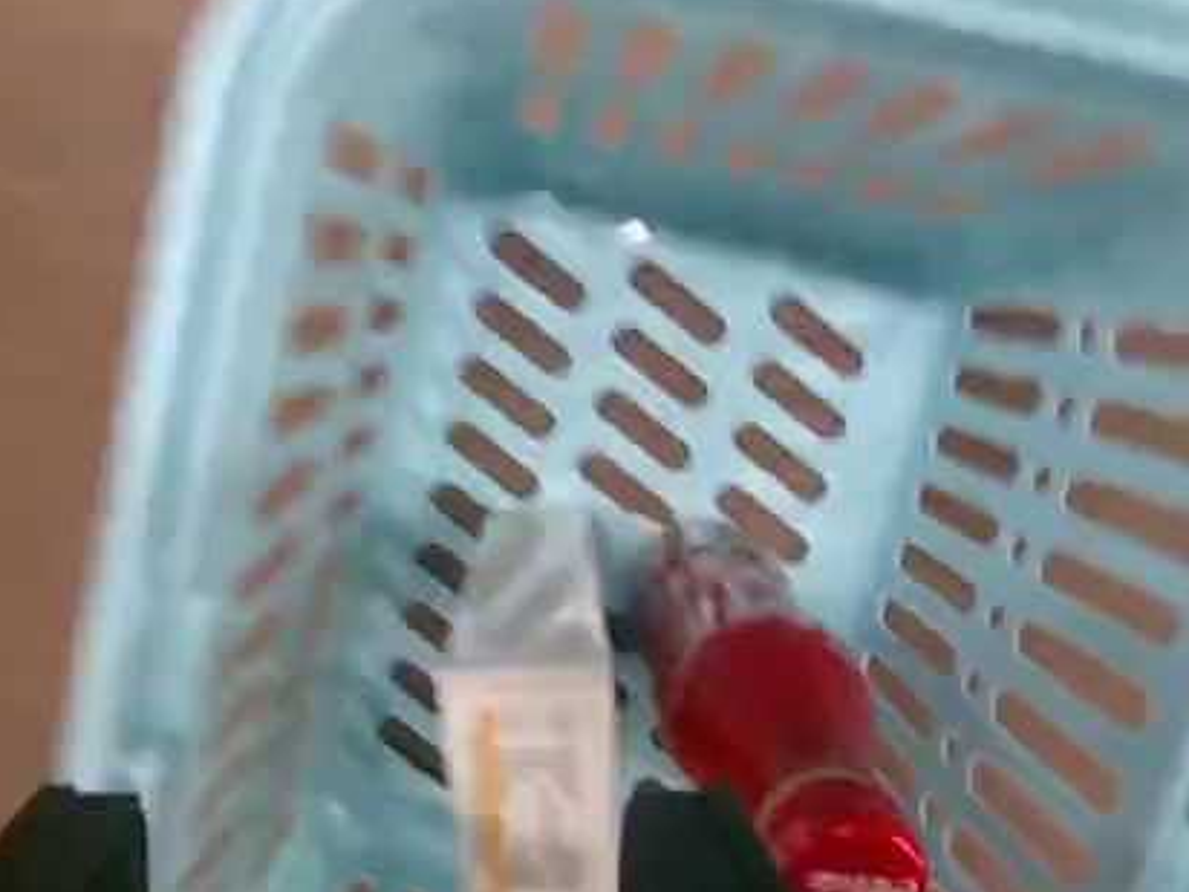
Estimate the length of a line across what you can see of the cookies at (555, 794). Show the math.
True size ≈ 3.4 cm
Opposite edges: (454, 801), (615, 790)
Apparent size = √((615 - 454)² + (801 - 790)²) = 161 px
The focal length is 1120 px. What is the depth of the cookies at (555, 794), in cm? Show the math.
Distance from the camera = focal length · true size / apparent size = 1120 · 3.4 / 161 = 23.7 cm
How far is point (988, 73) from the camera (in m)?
0.200
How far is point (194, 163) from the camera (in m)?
0.193
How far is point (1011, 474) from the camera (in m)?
0.304
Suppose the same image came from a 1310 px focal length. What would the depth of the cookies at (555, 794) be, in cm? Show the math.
Distance from the camera = focal length · true size / apparent size = 1310 · 3.4 / 161 = 27.7 cm
